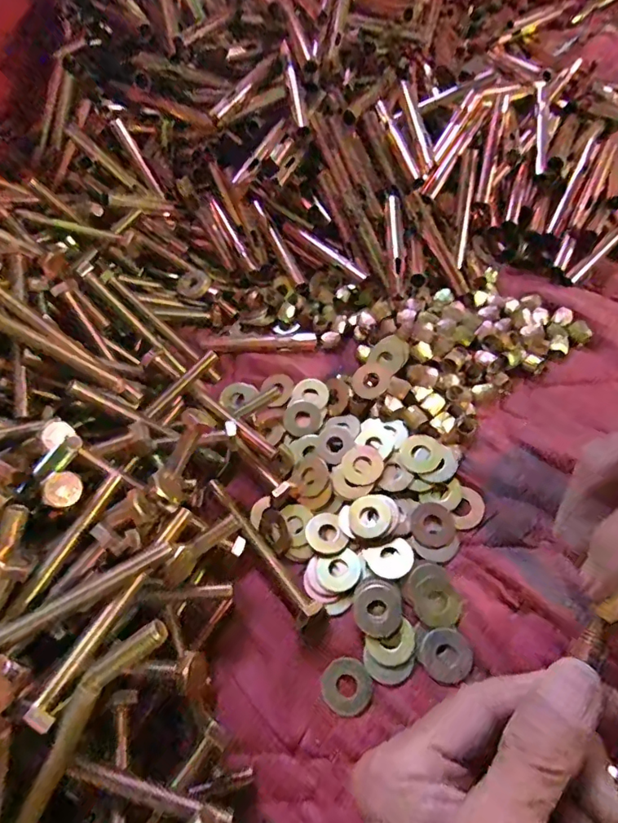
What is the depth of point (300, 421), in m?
0.322
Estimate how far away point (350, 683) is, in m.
0.247
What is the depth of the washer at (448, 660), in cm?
25.0
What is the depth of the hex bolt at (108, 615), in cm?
22.0
